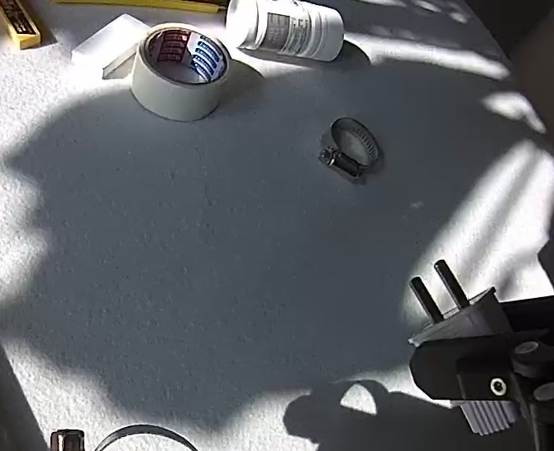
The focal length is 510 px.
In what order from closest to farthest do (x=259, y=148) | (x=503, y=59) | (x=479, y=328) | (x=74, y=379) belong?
(x=479, y=328), (x=74, y=379), (x=259, y=148), (x=503, y=59)

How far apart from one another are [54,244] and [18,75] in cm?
11.0

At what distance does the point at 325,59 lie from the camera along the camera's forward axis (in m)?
0.34

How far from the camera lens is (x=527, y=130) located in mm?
453

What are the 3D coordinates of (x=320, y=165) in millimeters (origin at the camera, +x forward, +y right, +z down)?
(309, 27, -37)

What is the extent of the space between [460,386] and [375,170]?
0.678 feet

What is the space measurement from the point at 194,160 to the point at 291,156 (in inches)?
2.39

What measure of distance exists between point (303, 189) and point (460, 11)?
36.3 centimetres

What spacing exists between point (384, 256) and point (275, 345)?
0.09m

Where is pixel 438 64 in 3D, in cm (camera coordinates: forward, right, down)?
(42.5, 14.9, -14.5)

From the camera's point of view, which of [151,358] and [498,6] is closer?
[151,358]

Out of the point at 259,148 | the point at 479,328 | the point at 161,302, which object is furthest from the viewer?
the point at 259,148

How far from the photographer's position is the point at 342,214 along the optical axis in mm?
300

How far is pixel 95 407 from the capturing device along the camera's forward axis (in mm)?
200

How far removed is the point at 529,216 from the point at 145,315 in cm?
32.8

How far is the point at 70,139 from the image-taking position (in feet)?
0.82

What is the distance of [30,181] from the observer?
9.10 inches

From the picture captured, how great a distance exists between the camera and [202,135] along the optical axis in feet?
0.93

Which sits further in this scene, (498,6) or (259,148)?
(498,6)

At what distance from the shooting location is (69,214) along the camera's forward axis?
23.2 cm

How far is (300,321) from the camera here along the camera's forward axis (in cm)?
25.9

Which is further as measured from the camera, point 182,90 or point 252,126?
point 252,126

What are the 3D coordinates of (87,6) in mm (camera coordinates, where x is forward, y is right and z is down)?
(299, -112, -150)
